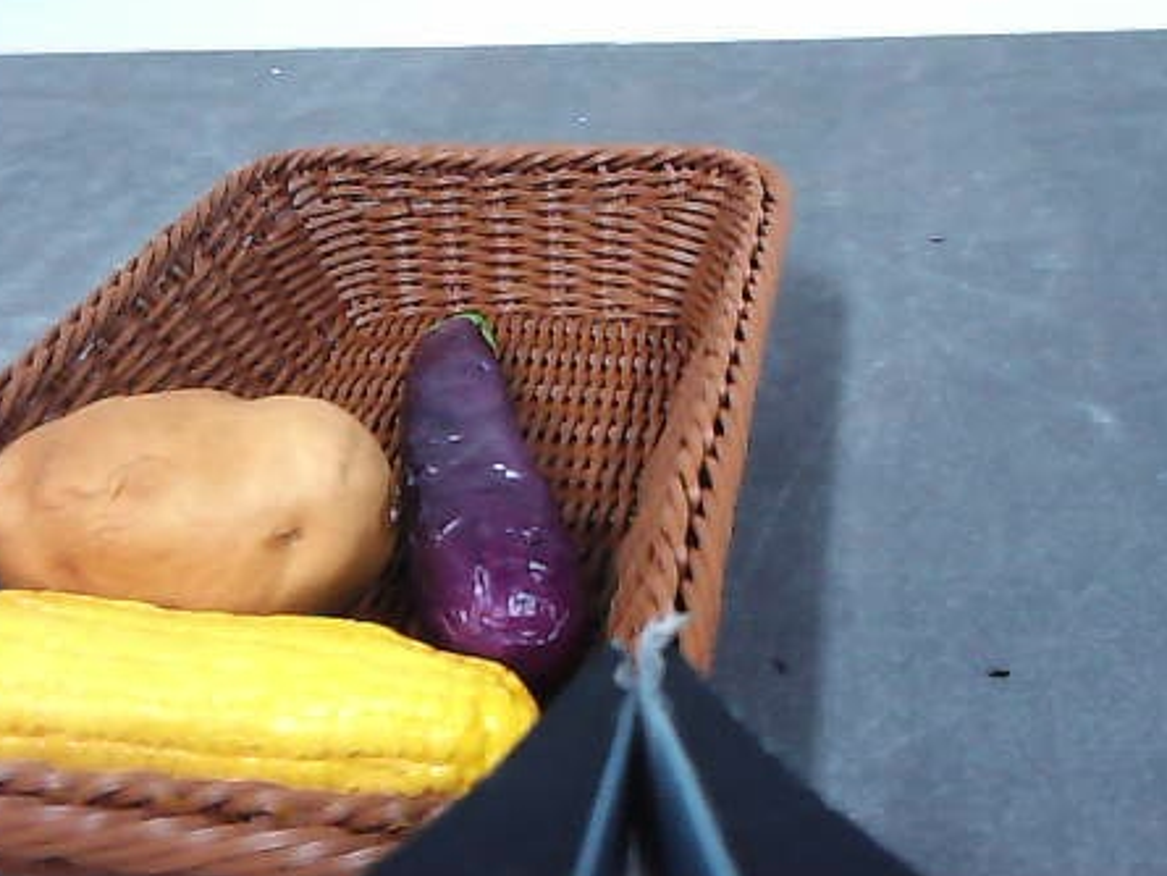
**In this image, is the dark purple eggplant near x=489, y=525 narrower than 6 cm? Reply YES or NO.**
YES

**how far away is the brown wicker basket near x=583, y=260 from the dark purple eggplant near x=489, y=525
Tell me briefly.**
Roughly 17.4 cm.

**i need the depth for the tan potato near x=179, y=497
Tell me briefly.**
24.9 cm, roughly.

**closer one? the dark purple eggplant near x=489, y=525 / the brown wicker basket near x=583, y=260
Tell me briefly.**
That's the dark purple eggplant.

